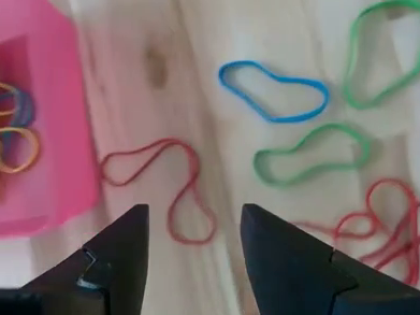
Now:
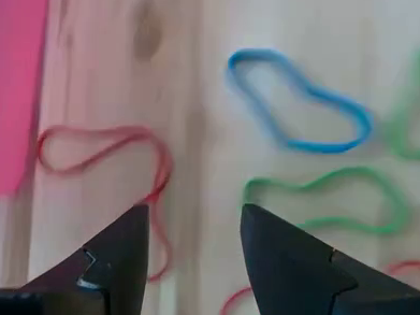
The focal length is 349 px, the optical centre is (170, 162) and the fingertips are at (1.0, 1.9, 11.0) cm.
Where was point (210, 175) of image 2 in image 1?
[227, 158]
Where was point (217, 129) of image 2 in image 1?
[223, 123]
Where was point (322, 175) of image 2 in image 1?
[304, 136]
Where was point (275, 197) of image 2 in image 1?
[276, 161]
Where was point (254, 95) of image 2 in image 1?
[241, 92]
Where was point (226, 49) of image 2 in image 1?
[214, 67]
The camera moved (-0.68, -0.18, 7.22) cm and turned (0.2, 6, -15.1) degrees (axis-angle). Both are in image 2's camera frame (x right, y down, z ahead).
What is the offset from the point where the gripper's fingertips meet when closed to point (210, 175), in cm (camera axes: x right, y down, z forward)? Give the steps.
Same point in image 1: (227, 158)
Lens distortion: small
Without the rotation = (227, 158) rotated by (-0.2, -6, 15.1) degrees = (189, 169)
Disparity in x = 189 - 210 = -21 px
Pixels from centre = 189 - 170 = 19 px
Depth = (focal length * move right - pixels from centre * move ahead) / disparity = (349 * (-0.68) - 19 * 7.22) / (-21) = (-237.32 - 137.18) / (-21) = -374.5 / (-21) = 17.8 cm
Right of the camera = (x - centre x) * depth / focal length = (210 - 170) * 17.8 / 349 = 2.0 cm
Down from the camera = (y - centre y) * depth / focal length = (175 - 162) * 17.8 / 349 = 0.7 cm
Offset = (right, down, depth) - fingertips = (2.0, 0.7, 17.8) - (1.0, 1.9, 11.0) = (1.0, -1.2, 6.8) cm
Would closing now pinch that exact spot? no
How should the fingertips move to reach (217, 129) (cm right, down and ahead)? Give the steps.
Same point in image 1: (223, 123)
Lens distortion: small
Without the rotation = (223, 123) rotated by (-0.2, -6, 15.1) degrees = (195, 135)
Disparity in x = 195 - 217 = -22 px
Pixels from centre = 195 - 170 = 25 px
Depth = (focal length * move right - pixels from centre * move ahead) / disparity = (349 * (-0.68) - 25 * 7.22) / (-22) = (-237.32 - 180.5) / (-22) = -417.82 / (-22) = 19.0 cm
Right of the camera = (x - centre x) * depth / focal length = (217 - 170) * 19.0 / 349 = 2.6 cm
Down from the camera = (y - centre y) * depth / focal length = (129 - 162) * 19.0 / 349 = -1.8 cm
Offset = (right, down, depth) - fingertips = (2.6, -1.8, 19.0) - (1.0, 1.9, 11.0) = (1.6, -3.7, 8.0) cm
Would closing now pinch that exact spot? no
